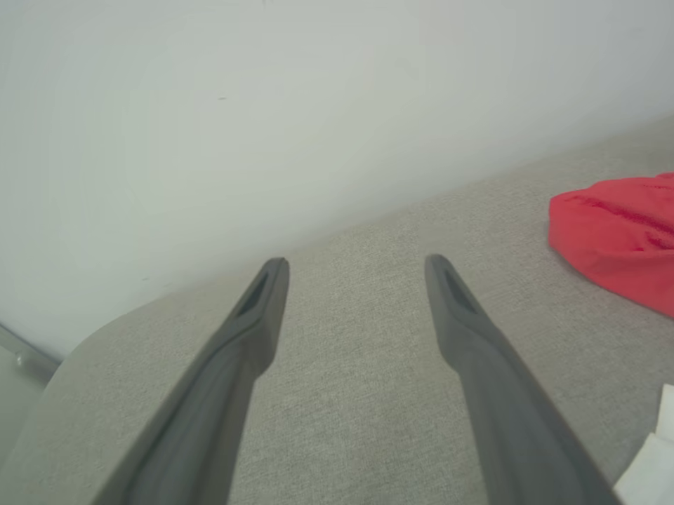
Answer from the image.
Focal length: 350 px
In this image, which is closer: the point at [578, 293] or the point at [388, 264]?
point at [578, 293]

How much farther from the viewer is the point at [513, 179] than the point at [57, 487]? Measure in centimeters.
11.5

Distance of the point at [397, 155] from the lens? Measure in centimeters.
55.5

